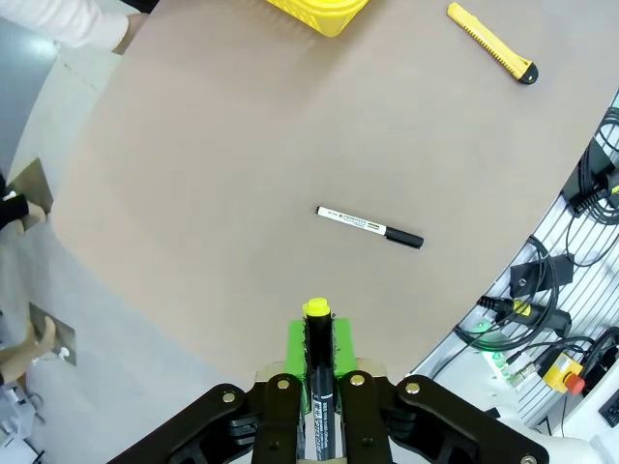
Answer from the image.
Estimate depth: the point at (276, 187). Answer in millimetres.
424 mm
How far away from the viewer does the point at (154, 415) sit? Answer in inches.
67.0 in
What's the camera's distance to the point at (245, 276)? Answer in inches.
18.1 in
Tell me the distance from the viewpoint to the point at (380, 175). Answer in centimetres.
41.2 cm
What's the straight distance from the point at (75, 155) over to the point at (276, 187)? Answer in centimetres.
31.7 cm
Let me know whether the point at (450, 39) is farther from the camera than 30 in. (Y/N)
N
